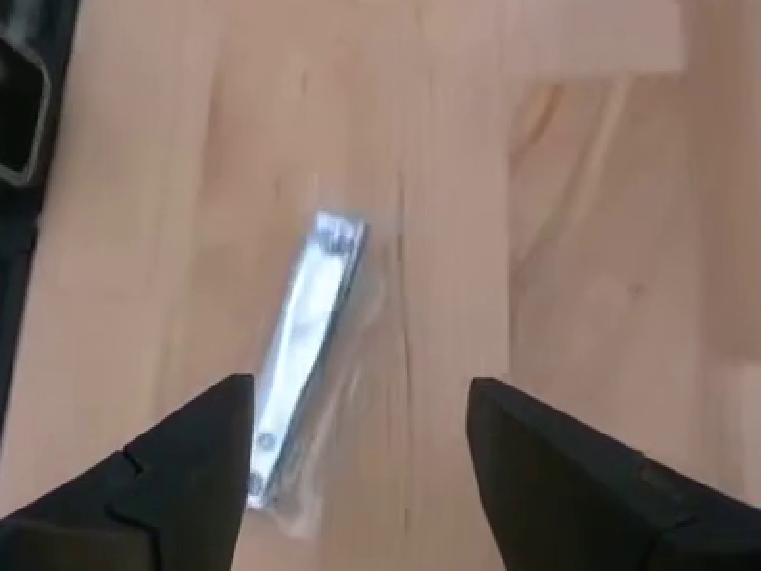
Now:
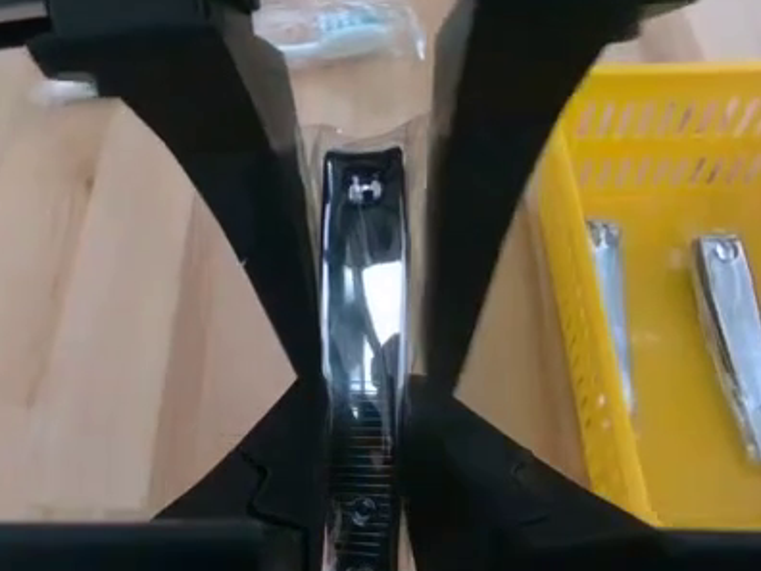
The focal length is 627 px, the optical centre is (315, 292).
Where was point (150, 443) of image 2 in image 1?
[674, 2]
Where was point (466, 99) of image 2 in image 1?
moved
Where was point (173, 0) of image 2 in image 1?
moved
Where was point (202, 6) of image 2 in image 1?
moved
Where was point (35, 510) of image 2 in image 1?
[541, 85]
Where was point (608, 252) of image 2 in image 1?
out of view
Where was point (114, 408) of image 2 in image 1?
out of view
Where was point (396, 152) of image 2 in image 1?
moved
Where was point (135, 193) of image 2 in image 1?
out of view
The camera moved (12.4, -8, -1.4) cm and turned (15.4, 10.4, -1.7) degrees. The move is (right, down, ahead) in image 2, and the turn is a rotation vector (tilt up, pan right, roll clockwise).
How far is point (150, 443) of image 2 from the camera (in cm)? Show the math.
In image 1: (674, 2)
Lens distortion: small
With the camera's turn undone = (674, 2) rotated by (-15.4, -10.4, 1.7) degrees = (520, 210)
Shift in x = 520 - 150 = 370 px
Pixels from centre = 520 - 315 = 205 px
Depth = (focal length · move right - pixels from centre · move ahead) / shift = (627 · 12.4 - 205 · (-1.4)) / 370 = (7774.8 - (-287)) / 370 = 8061.8 / 370 = 21.8 cm
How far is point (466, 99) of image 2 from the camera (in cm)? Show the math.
In image 1: it moved, so can't triangulate
Depth ≈ 8.8 cm
